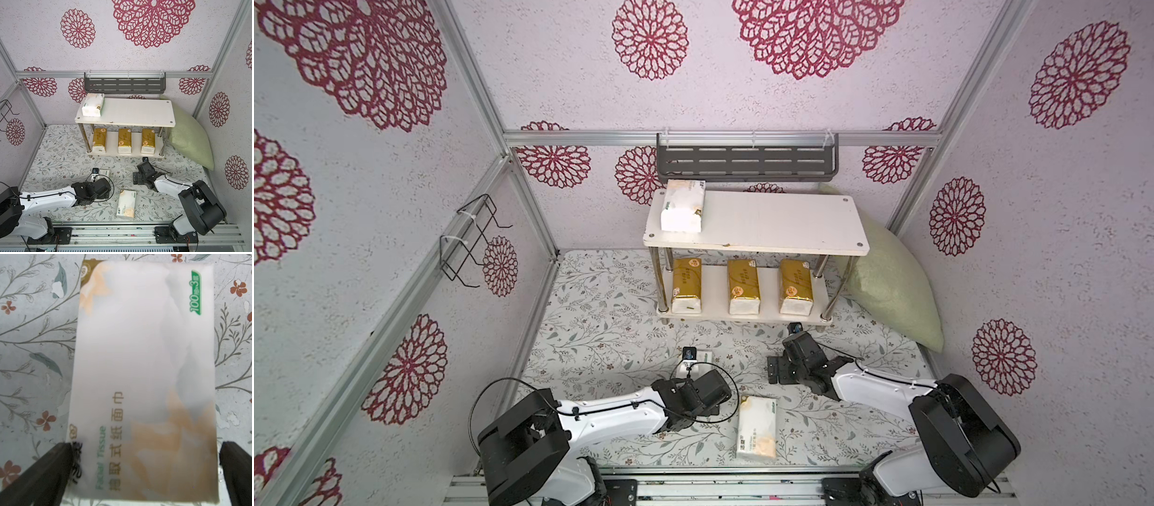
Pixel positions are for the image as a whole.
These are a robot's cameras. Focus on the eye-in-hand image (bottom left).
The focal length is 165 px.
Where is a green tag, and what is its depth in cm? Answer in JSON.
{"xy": [196, 292], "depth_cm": 10.2}
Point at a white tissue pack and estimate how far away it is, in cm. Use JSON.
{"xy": [146, 370], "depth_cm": 9.4}
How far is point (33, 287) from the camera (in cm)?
15.4
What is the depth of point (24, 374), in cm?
14.1
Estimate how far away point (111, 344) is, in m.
0.10
